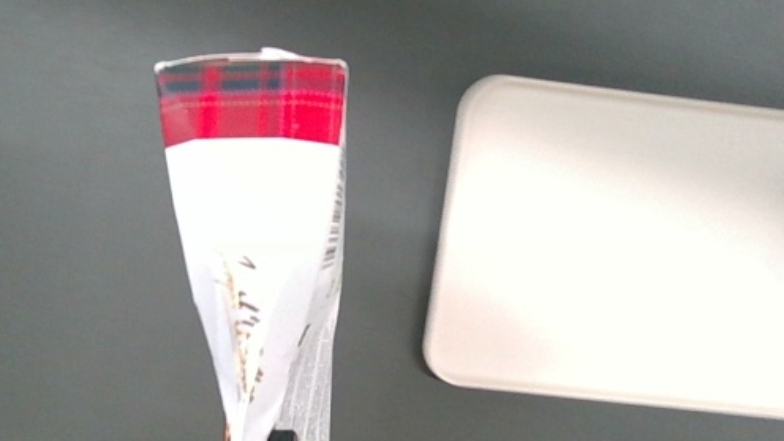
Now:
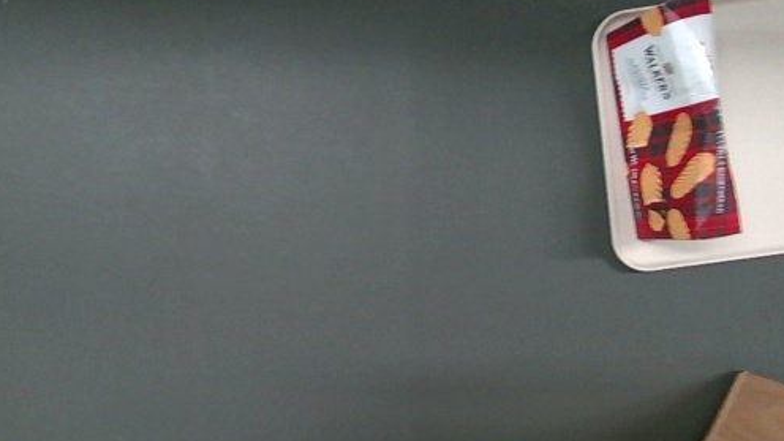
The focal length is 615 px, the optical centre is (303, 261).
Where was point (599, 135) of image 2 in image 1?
[443, 215]
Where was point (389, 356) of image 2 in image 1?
[141, 408]
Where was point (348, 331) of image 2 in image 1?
[99, 369]
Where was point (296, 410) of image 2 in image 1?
out of view
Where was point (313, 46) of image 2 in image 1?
[125, 16]
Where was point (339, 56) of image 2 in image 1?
[154, 37]
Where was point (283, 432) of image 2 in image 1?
out of view
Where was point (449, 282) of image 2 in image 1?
hidden
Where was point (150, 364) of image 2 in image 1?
out of view
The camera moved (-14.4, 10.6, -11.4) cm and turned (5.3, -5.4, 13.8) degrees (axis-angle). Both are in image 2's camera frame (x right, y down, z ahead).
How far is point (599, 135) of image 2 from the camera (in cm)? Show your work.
In image 1: (443, 215)
Lens distortion: small
Corrected for the turn = (443, 215) rotated by (-5.3, 5.4, -13.8) degrees = (495, 231)
Shift in x = 495 - 599 = -104 px
Pixels from centre = 495 - 303 = 192 px
Depth = (focal length * move right - pixels from centre * move ahead) / shift = (615 * (-14.4) - 192 * (-11.4)) / (-104) = (-8856 - (-2188.8)) / (-104) = -6667.2 / (-104) = 64.1 cm
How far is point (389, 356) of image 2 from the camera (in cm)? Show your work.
In image 1: (141, 408)
Lens distortion: small
Corrected for the turn = (141, 408) rotated by (-5.3, 5.4, -13.8) degrees = (244, 494)
Shift in x = 244 - 389 = -145 px
Pixels from centre = 244 - 303 = -59 px
Depth = (focal length * move right - pixels from centre * move ahead) / shift = (615 * (-14.4) - (-59) * (-11.4)) / (-145) = (-8856 - 672.6) / (-145) = -9528.6 / (-145) = 65.7 cm
